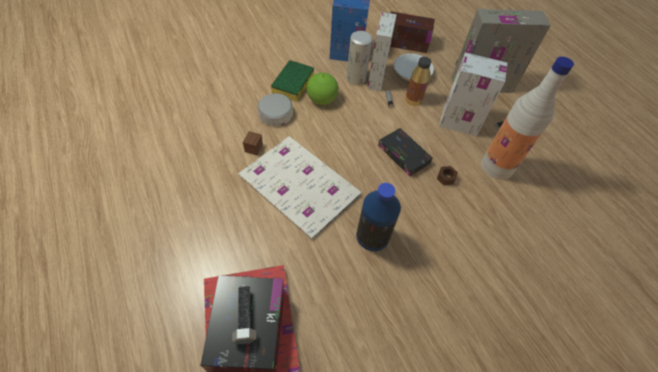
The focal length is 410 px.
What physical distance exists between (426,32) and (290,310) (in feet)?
2.733

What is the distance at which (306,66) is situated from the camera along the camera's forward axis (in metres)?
1.077

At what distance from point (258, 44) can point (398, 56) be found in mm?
405

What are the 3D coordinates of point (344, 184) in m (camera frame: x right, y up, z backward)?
(0.035, 0.004, -0.890)

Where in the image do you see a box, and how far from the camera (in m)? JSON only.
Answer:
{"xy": [473, 94], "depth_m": 0.906}

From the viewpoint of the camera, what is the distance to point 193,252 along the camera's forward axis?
793mm

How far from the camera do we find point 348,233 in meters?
0.832

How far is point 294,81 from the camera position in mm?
1041

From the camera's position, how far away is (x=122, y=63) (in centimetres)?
108.9

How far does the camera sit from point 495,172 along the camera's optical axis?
3.007 ft

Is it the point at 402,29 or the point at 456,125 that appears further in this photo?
the point at 402,29

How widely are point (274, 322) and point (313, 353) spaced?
103mm

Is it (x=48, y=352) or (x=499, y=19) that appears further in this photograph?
(x=499, y=19)

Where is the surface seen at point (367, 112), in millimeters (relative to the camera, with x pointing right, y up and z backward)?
(98, 186, -1030)

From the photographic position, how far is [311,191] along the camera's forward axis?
87.4cm

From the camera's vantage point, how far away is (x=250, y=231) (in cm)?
82.5

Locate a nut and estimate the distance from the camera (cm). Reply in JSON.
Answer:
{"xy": [445, 179], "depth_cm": 89.7}

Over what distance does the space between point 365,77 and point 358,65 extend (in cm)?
5.4

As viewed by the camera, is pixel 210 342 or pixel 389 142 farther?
pixel 389 142
